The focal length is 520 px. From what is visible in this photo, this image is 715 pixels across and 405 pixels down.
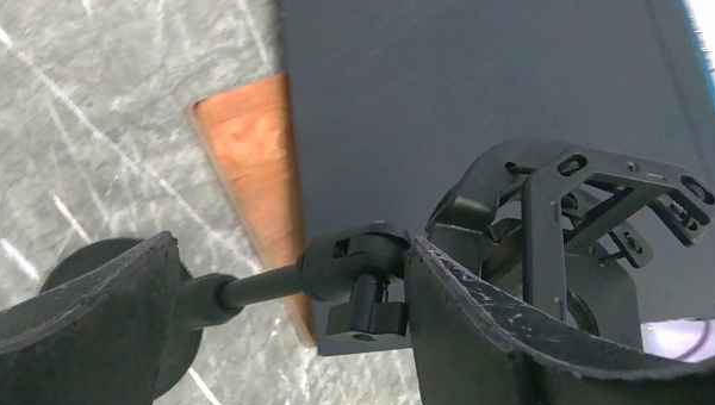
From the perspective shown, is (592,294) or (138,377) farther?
(592,294)

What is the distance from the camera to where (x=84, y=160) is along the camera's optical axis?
0.34 meters

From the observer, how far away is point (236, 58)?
44.9cm

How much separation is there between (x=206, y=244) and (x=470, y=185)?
26.8 cm

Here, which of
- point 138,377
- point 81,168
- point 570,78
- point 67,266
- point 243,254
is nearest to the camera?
point 138,377

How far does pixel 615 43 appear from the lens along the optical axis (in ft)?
1.17

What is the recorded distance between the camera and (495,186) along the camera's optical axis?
17.2 centimetres

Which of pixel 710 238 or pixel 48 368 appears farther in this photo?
pixel 710 238

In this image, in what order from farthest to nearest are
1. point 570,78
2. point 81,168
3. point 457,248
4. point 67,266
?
point 570,78 → point 81,168 → point 67,266 → point 457,248

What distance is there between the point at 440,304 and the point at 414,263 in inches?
1.00

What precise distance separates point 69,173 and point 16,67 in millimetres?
79

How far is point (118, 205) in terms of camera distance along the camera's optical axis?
348 mm

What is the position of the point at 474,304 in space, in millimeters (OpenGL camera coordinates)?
(21, -19, -97)

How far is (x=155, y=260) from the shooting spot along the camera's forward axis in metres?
0.12

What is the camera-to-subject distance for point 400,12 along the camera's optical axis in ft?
1.38

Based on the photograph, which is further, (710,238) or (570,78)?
(570,78)

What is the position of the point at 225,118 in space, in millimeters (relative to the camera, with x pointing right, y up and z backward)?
(-109, 69, -413)

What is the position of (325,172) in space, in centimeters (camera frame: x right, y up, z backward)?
(-2.6, 2.5, -41.7)

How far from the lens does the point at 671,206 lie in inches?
7.46

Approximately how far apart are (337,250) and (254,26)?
370 millimetres

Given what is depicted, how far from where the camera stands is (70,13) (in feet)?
1.16

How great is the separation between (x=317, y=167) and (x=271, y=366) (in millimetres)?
162

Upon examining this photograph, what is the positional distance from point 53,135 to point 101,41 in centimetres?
8.6
